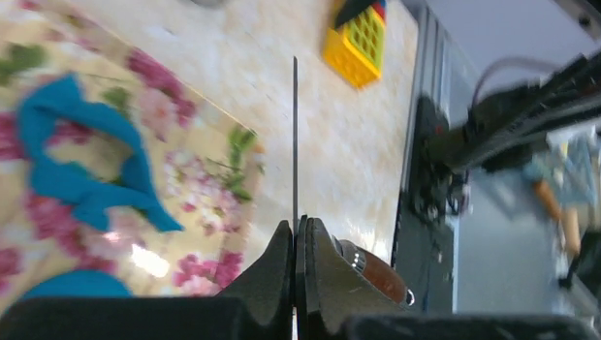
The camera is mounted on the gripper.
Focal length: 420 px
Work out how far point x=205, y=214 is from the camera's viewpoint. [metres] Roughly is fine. 0.29
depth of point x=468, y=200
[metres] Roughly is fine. 0.61
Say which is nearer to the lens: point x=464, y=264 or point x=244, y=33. point x=244, y=33
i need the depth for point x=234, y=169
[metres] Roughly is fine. 0.32
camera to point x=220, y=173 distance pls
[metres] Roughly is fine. 0.31
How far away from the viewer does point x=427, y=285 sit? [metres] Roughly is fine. 0.47
